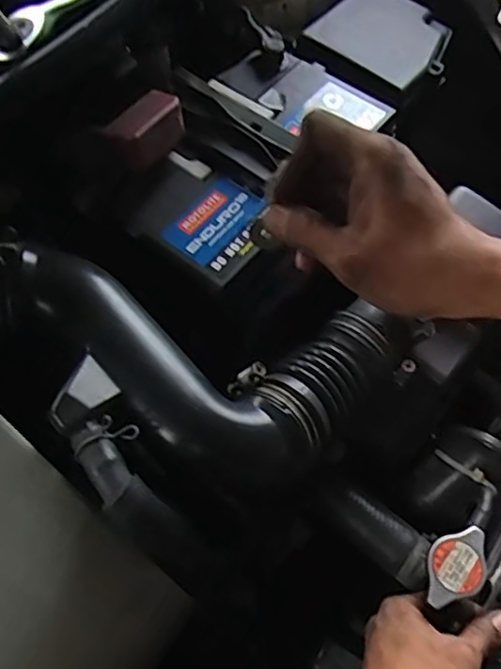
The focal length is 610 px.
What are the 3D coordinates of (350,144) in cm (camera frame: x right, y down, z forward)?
(5.2, -9.9, 31.4)

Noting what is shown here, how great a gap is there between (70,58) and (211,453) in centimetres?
30.4

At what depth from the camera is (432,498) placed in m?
0.526

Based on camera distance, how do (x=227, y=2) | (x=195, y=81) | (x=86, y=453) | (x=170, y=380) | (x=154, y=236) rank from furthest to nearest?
1. (x=227, y=2)
2. (x=195, y=81)
3. (x=154, y=236)
4. (x=170, y=380)
5. (x=86, y=453)

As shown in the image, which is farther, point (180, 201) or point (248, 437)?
point (180, 201)

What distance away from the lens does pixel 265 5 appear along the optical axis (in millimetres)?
632

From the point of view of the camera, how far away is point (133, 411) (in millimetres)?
404

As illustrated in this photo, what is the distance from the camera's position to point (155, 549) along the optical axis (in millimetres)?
393

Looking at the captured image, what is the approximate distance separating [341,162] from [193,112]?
0.247 m

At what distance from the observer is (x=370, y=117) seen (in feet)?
1.775

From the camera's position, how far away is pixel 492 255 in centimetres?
30.1

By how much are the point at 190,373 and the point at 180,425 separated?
0.037 m

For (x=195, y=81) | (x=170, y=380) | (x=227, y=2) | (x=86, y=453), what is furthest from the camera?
(x=227, y=2)

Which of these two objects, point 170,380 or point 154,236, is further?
point 154,236

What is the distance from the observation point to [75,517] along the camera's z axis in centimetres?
37.5

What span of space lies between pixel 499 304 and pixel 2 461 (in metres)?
0.298

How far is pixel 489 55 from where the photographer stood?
25.35 inches

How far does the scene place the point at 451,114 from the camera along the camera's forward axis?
70.3 centimetres

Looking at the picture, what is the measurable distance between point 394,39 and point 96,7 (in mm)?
308

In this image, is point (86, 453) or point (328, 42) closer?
point (86, 453)

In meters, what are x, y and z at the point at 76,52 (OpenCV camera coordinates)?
(-0.126, -0.205, 0.441)

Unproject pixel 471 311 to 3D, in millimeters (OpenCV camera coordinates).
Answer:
(113, -12, 308)

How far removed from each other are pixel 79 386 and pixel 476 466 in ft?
1.070
